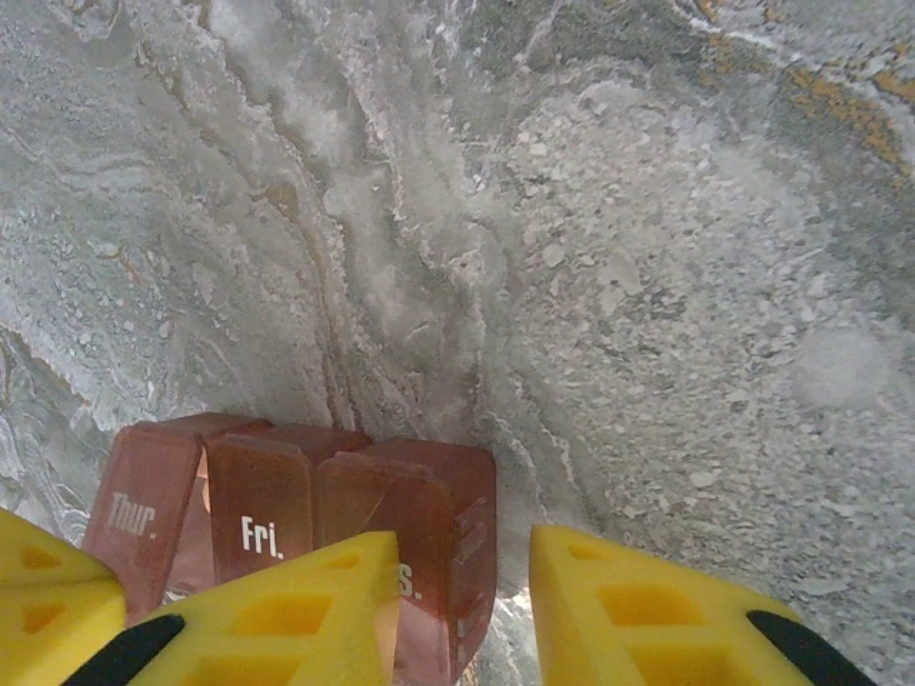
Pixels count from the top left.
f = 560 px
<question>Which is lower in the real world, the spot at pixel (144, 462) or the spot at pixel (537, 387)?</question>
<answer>It's the spot at pixel (537, 387).</answer>
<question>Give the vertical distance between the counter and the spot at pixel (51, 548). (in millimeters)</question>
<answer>It's 47 mm up.</answer>
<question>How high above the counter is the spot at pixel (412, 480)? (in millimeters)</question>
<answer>Its height is 23 mm.</answer>
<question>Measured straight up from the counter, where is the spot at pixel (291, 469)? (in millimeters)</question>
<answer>Its height is 23 mm.</answer>
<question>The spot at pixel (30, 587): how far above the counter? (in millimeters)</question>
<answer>It's 53 mm up.</answer>
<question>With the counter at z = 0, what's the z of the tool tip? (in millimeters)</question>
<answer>The tips are 19 mm up.</answer>
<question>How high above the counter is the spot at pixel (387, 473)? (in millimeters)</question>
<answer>It's 23 mm up.</answer>
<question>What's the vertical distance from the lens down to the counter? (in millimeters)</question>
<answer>It's 98 mm up.</answer>
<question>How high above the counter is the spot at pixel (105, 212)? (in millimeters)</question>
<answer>It's 0 mm up.</answer>
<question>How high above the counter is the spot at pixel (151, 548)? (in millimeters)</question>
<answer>It's 30 mm up.</answer>
